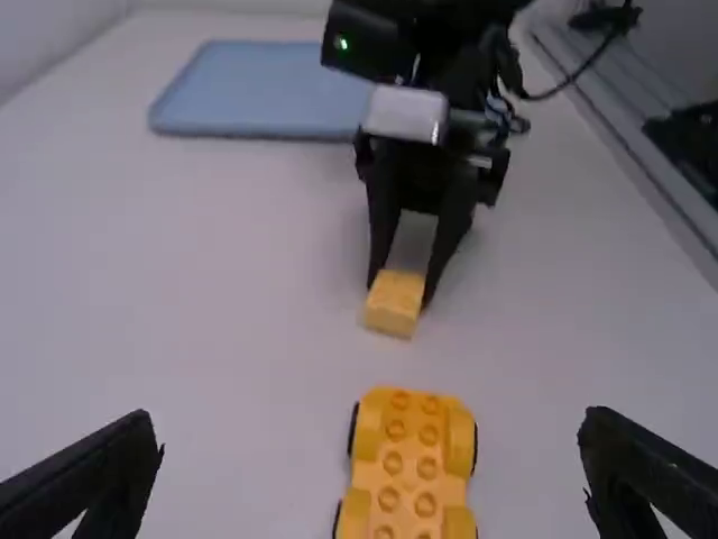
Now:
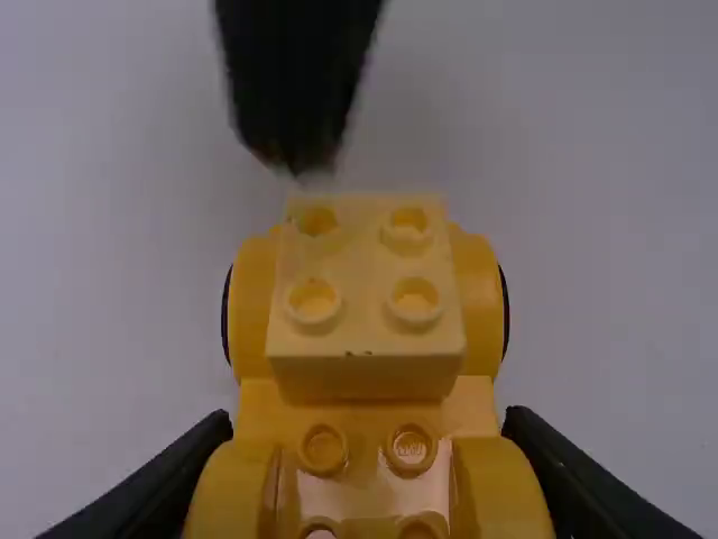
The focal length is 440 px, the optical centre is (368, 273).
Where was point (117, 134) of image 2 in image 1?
[240, 329]
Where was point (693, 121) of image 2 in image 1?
[569, 314]
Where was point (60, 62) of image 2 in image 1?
[196, 279]
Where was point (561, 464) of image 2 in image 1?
on the gripper
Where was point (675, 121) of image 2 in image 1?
[559, 314]
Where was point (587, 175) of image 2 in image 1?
[509, 352]
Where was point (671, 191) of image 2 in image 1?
[555, 360]
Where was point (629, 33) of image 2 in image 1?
[535, 251]
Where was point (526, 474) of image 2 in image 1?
on the gripper
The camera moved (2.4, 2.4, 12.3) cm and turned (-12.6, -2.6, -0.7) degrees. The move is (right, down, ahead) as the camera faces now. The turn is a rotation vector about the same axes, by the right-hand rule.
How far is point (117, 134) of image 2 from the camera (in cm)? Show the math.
Match in image 1: (240, 329)
Lens distortion: small
With the camera's turn undone = (240, 329) rotated by (12.6, 2.6, 0.7) degrees = (262, 230)
Disparity in x = 262 - 117 = 145 px
Pixels from centre = 262 - 368 = -106 px
Depth = (focal length * move right - pixels from centre * move ahead) / disparity = (440 * 2.4 - (-106) * 12.3) / 145 = (1056 - (-1303.8)) / 145 = 2359.8 / 145 = 16.3 cm
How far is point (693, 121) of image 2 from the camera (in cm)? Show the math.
Match in image 1: (569, 314)
Lens distortion: small
With the camera's turn undone = (569, 314) rotated by (12.6, 2.6, 0.7) degrees = (594, 219)
Disparity in x = 594 - 693 = -99 px
Pixels from centre = 594 - 368 = 226 px
Depth = (focal length * move right - pixels from centre * move ahead) / disparity = (440 * 2.4 - 226 * 12.3) / (-99) = (1056 - 2779.8) / (-99) = -1723.8 / (-99) = 17.4 cm
